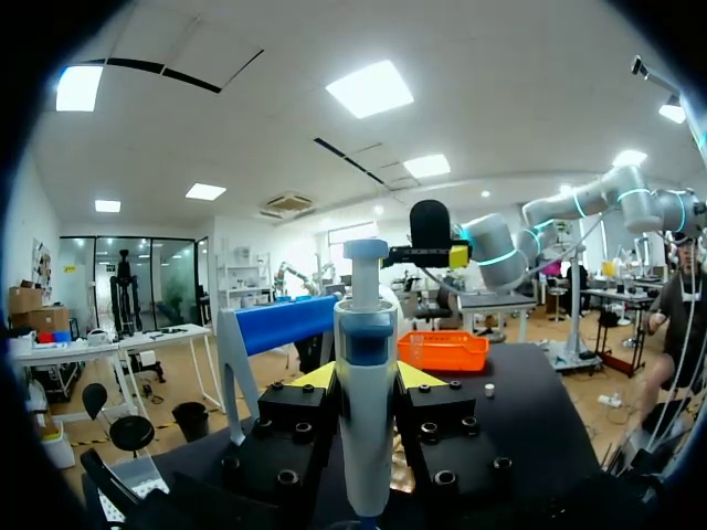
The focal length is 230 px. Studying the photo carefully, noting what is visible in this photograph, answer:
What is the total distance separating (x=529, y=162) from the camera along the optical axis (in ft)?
8.822

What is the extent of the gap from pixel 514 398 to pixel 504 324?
398.4cm

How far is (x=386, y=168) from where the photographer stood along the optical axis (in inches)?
127.38

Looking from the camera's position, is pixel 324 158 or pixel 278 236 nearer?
pixel 324 158

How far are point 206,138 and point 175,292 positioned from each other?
13.900 ft

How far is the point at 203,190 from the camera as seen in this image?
285.1 centimetres

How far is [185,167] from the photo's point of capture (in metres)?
2.170

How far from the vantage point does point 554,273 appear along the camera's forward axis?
390.4 cm

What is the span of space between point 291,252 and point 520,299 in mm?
5403

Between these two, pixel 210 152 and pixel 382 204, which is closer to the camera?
pixel 210 152

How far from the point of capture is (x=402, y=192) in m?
4.116

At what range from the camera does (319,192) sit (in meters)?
4.044

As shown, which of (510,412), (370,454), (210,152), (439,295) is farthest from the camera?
(439,295)

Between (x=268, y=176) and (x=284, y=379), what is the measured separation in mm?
2779

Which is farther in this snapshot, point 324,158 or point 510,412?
point 324,158

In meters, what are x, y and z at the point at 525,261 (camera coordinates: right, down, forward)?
(0.373, -0.035, 0.453)

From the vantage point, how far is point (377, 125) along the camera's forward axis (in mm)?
2146

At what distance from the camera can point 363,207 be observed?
4.791 m

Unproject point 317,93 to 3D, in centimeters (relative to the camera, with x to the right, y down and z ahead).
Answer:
(-40.8, -159.5, 155.3)

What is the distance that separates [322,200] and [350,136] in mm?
2281

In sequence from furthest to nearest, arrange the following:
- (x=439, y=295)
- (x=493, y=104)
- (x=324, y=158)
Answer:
(x=439, y=295) > (x=324, y=158) > (x=493, y=104)

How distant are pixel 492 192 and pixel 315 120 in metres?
3.679

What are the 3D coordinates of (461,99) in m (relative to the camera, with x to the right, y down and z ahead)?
(0.925, -1.690, 1.631)
